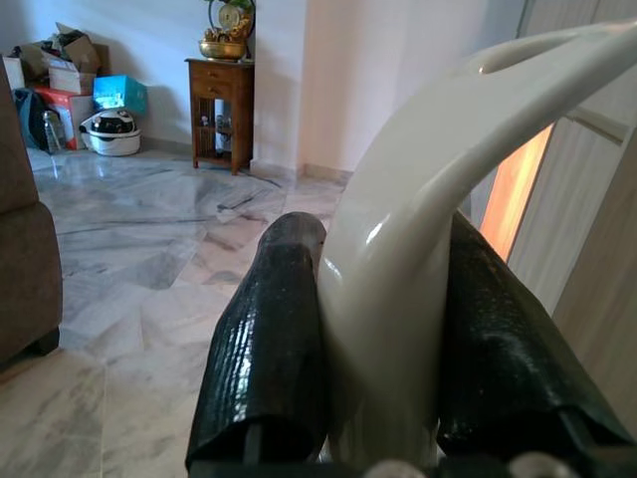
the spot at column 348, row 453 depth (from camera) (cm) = 6.8
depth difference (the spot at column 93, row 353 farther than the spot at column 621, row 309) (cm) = 55.5
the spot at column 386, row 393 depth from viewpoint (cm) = 6.1
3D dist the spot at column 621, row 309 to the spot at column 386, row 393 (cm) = 67.3
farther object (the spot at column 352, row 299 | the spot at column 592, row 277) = spot at column 592, row 277
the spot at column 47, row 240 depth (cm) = 95.4
